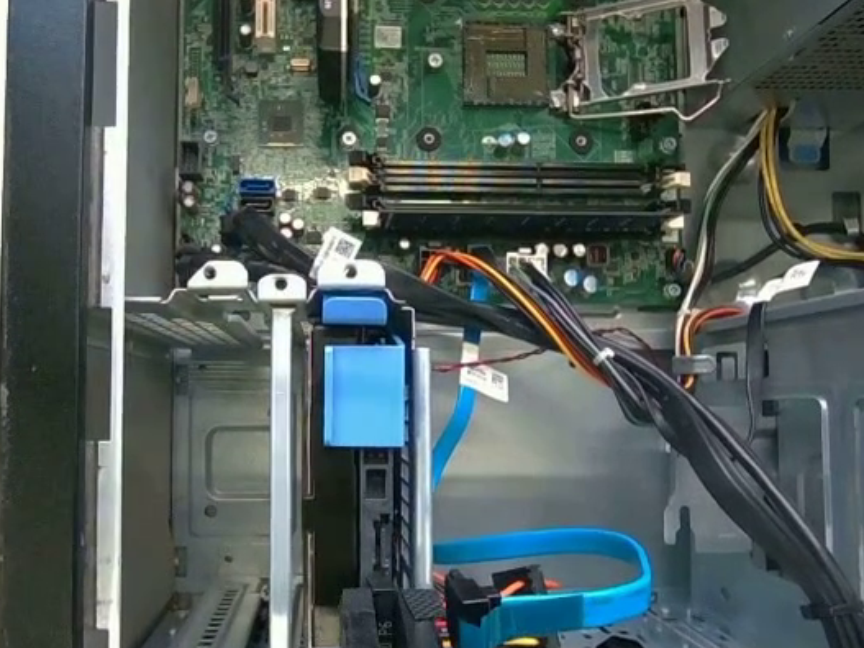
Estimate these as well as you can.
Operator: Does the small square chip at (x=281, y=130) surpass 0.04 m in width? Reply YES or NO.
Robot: NO
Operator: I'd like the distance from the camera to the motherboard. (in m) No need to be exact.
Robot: That's 0.31 m.
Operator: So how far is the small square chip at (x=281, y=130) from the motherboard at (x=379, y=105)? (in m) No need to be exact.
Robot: 0.05 m or so.
